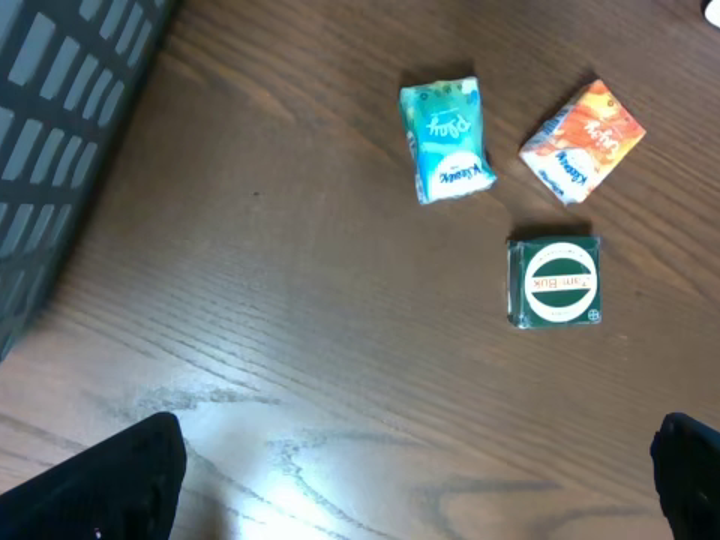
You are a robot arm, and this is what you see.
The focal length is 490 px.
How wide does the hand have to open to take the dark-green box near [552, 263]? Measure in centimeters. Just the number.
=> 6.5
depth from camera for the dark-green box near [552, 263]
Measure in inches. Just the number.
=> 13.4
